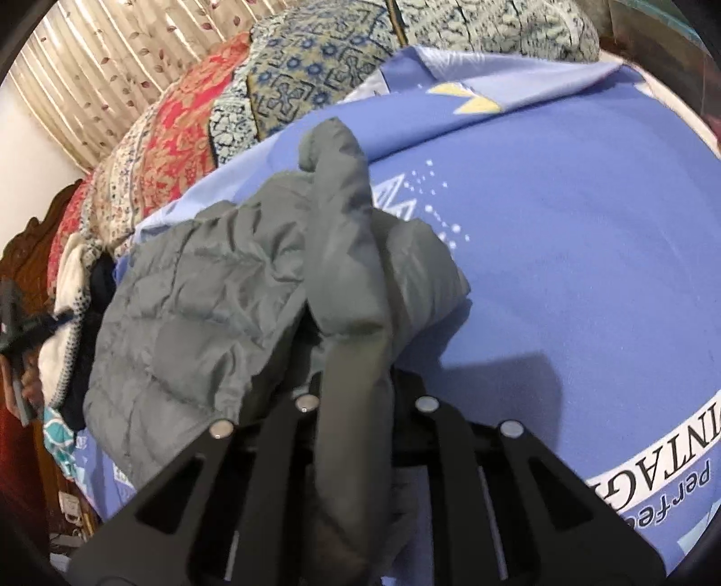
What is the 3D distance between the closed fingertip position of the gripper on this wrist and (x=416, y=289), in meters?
0.043

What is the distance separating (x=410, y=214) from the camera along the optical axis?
231mm

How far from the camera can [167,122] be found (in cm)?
40.4

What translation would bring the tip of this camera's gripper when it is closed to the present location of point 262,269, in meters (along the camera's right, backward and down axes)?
(-0.057, -0.018, -0.044)

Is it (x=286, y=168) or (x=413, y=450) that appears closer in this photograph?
(x=413, y=450)

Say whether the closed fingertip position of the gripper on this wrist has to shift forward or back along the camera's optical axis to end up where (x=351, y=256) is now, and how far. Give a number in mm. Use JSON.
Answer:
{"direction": "back", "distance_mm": 35}

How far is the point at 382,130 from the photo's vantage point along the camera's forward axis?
277mm

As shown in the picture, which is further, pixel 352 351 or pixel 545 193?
pixel 545 193

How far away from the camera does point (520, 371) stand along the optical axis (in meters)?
0.142

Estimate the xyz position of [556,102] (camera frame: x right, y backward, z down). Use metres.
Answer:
(0.239, -0.222, -0.224)

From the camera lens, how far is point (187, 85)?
42.1 centimetres

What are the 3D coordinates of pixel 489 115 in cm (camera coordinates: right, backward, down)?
(14.3, -24.8, -19.1)

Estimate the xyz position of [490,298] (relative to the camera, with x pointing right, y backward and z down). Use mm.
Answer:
(85, -171, 10)

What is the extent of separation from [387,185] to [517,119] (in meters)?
0.175

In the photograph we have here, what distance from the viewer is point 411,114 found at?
273mm

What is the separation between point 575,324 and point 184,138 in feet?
1.904

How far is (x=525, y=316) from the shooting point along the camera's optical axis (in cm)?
15.5

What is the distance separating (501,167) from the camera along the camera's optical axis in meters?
0.216

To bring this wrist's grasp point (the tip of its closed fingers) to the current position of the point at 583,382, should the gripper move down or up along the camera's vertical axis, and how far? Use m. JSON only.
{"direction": "down", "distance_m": 0.023}

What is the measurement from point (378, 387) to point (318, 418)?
0.79 inches

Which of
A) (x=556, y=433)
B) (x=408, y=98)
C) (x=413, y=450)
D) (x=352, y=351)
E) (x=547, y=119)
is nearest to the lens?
(x=413, y=450)

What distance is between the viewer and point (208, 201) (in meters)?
0.351

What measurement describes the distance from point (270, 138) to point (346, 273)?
1.022ft

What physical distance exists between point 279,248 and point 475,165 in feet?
0.642

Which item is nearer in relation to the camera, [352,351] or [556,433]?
[352,351]

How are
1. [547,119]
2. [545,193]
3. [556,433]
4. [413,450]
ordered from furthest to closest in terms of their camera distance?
[547,119] → [545,193] → [556,433] → [413,450]

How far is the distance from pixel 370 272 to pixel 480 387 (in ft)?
0.359
